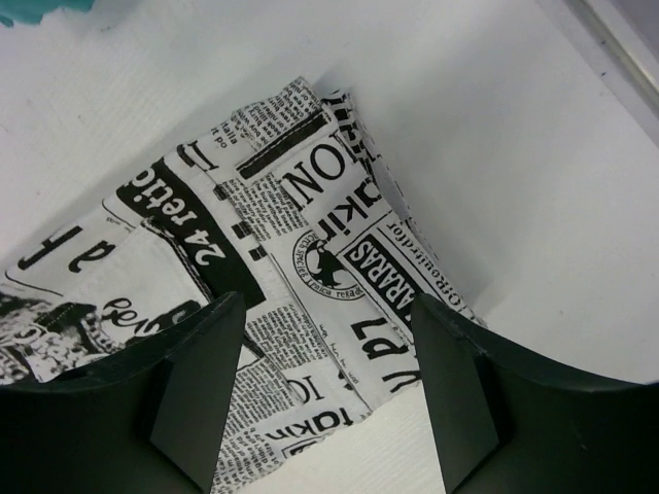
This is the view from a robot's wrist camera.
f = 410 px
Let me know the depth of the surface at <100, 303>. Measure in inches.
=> Somewhere near 9.9 in.
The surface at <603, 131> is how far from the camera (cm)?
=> About 22.6 cm from the camera.
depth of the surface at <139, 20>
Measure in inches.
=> Somewhere near 8.9 in.
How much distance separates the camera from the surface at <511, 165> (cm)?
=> Estimated at 23.2 cm.
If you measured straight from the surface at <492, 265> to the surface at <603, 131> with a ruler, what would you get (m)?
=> Estimated: 0.096 m.
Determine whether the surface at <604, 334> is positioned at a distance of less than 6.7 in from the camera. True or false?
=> False.
